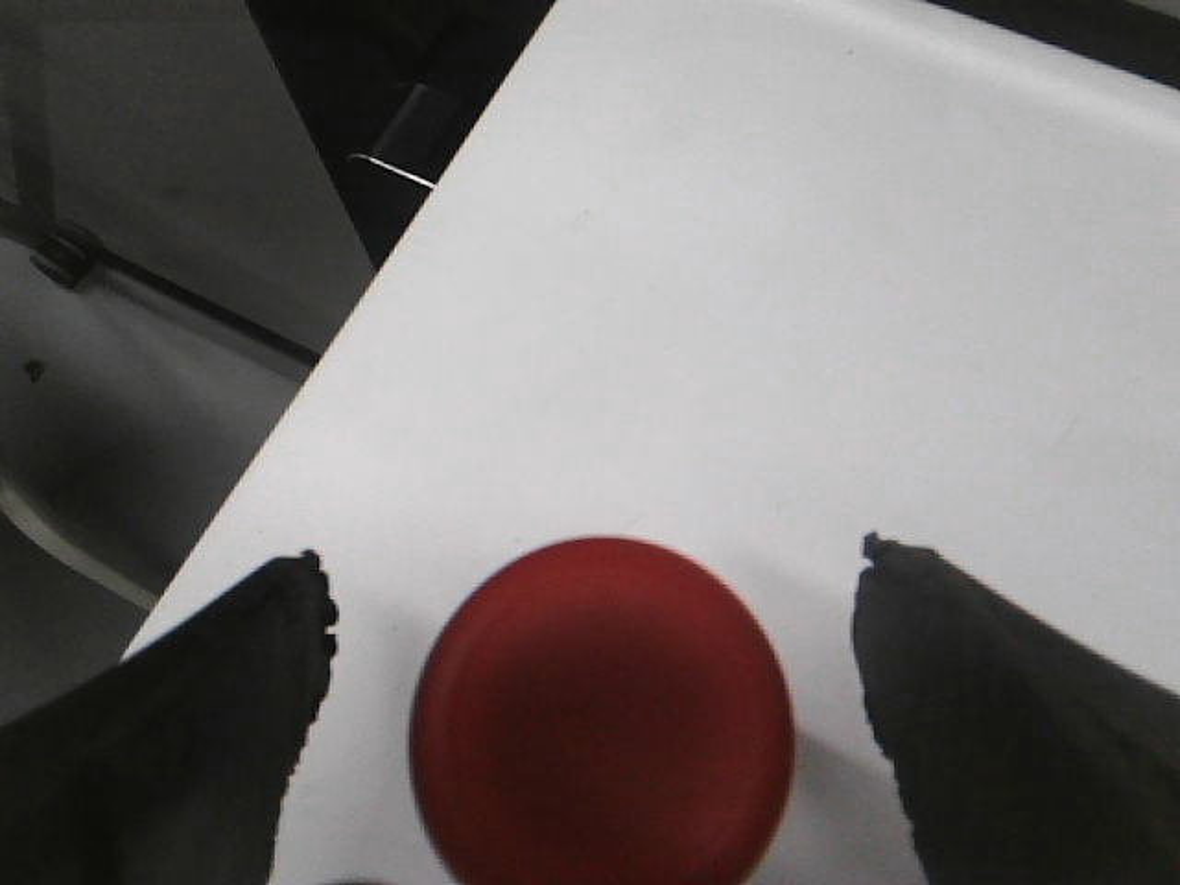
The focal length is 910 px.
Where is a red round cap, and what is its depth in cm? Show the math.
Position in the image: (603, 708)
Edges: (413, 710), (791, 710)
Size in pixels = 791 − 413 = 378 px
Real size ≈ 3.9 cm
Depth = focal length × real size / size in pixels = 910 × 3.9 / 378 = 9.4 cm
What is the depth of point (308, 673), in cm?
10.5
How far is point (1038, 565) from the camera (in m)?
0.17
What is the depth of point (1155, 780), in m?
0.06
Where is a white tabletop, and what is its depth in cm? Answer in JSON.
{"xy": [775, 332], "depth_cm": 19.0}
